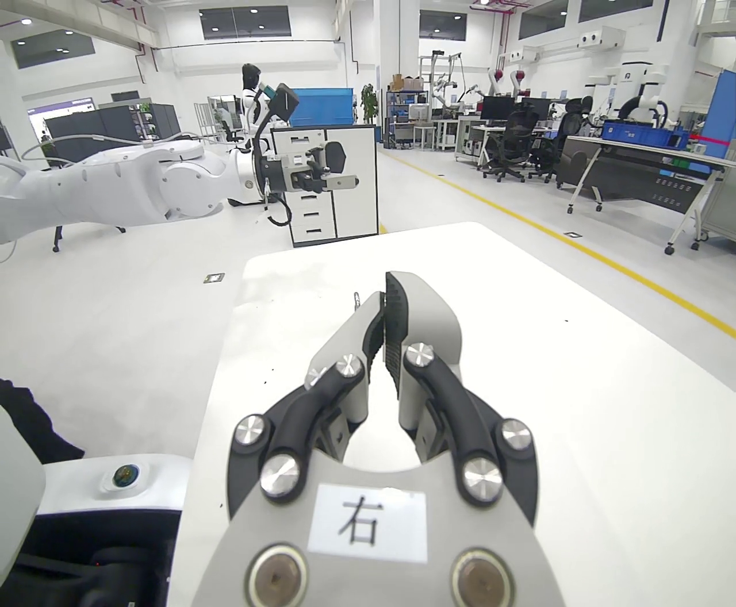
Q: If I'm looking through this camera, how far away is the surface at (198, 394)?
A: ~119.8 cm.
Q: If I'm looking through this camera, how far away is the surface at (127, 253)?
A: ~265.4 cm.
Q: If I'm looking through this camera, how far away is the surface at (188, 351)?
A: ~143.6 cm.
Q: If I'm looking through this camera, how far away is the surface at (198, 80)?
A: ~531.6 cm.
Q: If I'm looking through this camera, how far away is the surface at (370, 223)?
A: ~221.0 cm.
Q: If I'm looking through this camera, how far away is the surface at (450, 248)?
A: ~62.7 cm.
